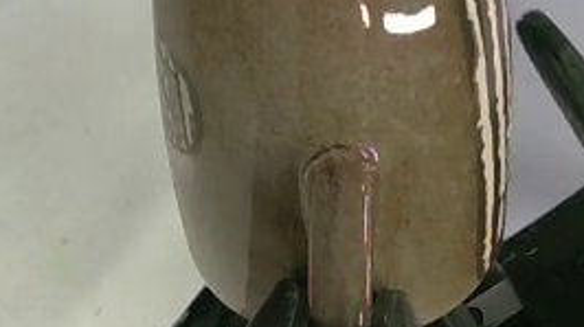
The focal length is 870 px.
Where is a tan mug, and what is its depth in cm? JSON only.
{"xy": [332, 34], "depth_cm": 12.1}
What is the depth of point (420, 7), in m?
0.124
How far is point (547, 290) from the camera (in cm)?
22.4
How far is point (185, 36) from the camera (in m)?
0.130
